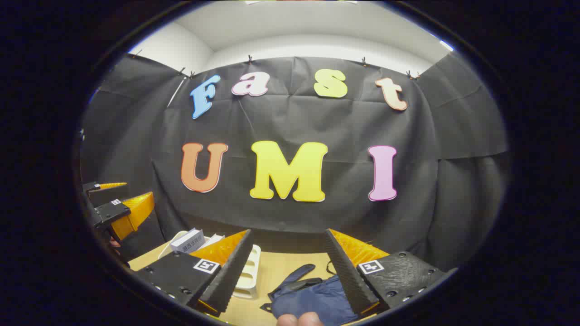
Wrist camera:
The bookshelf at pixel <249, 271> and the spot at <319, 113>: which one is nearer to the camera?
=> bookshelf at pixel <249, 271>
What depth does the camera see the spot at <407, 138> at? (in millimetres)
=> 621
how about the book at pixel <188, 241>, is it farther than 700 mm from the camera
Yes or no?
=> no
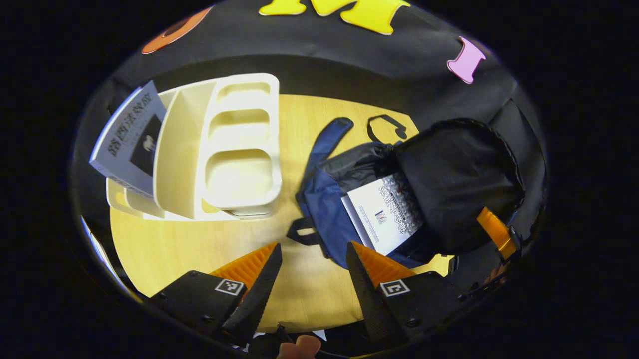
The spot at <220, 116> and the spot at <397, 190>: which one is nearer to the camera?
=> spot at <220, 116>
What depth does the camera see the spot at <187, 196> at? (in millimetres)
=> 243
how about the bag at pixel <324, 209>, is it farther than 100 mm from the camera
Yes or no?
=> yes
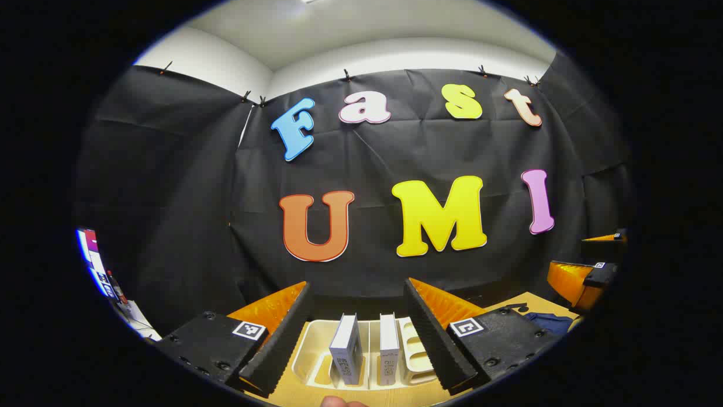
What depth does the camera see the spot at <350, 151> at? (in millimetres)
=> 594
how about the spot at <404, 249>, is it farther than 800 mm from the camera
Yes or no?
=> no
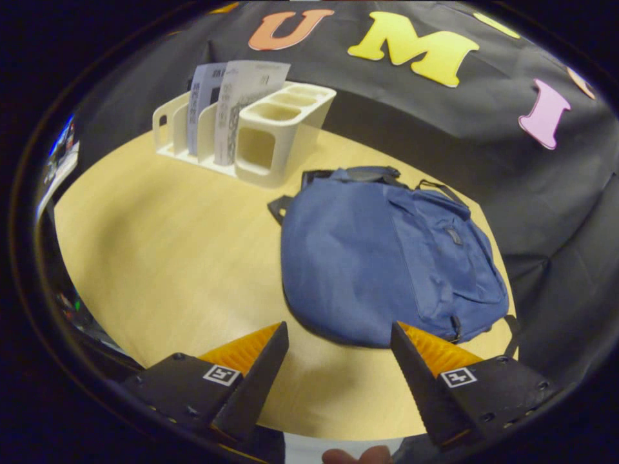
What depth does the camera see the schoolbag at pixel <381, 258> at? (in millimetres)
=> 252
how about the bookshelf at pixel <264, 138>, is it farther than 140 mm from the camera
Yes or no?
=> yes
